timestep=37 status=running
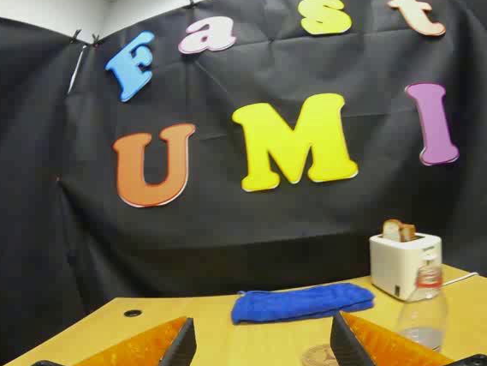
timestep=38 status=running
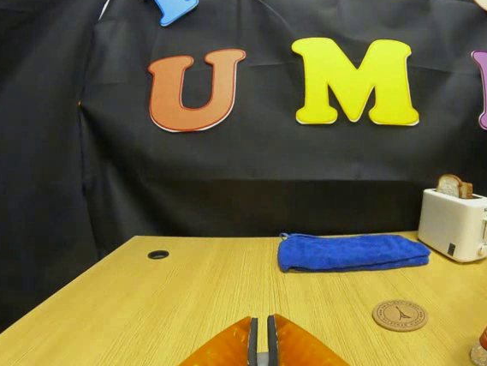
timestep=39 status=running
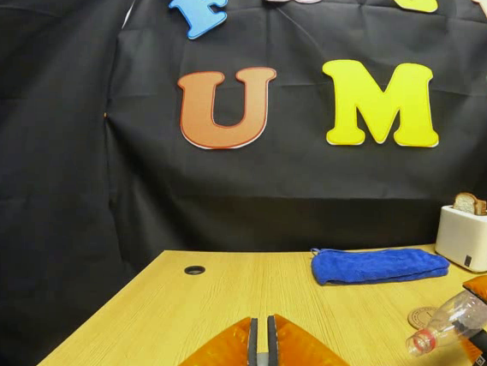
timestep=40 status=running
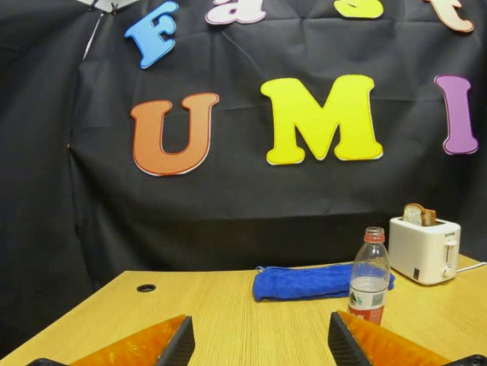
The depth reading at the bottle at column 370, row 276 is 31.7 centimetres.
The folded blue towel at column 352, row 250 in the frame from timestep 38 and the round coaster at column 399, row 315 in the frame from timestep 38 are 22.2 centimetres apart.
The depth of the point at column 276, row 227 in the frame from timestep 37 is 73.9 centimetres.
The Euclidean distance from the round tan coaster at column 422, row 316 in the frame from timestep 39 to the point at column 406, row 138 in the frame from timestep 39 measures 54.1 centimetres.
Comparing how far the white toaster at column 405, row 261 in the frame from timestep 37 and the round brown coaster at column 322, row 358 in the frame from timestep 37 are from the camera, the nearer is the round brown coaster.
